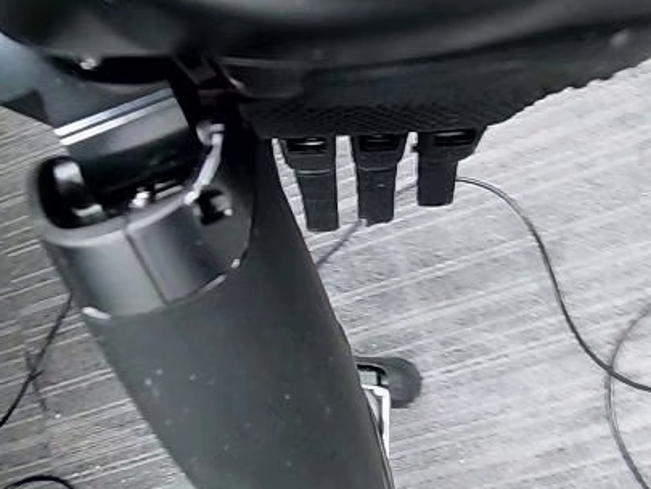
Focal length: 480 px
- camera proximity the surface at [474, 116] vs the surface at [624, 250]: the surface at [474, 116]
- the surface at [344, 79] depth value: 64 millimeters
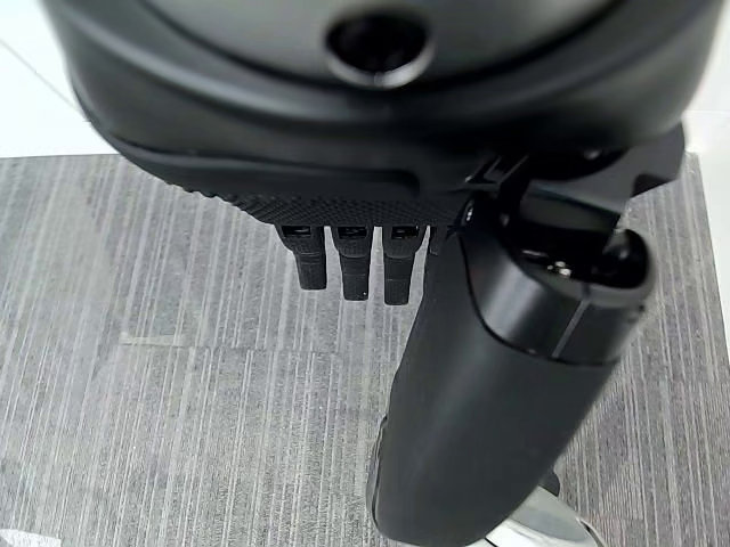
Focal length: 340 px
- the surface at [278, 293] depth value: 620 millimeters
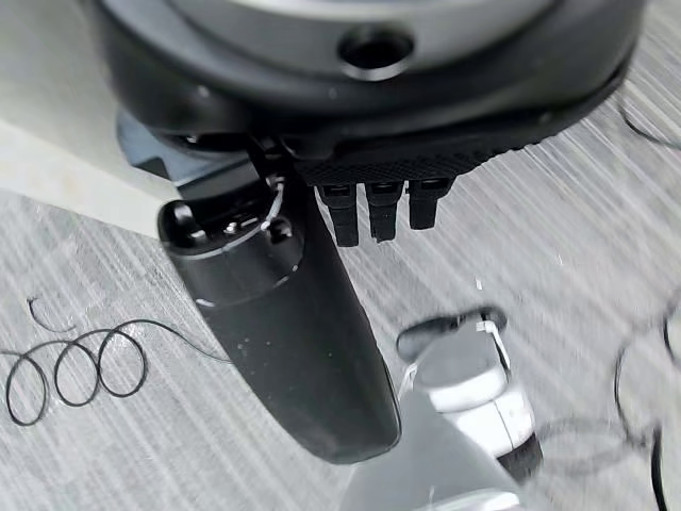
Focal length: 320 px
- the surface at [418, 280] depth value: 581 millimeters
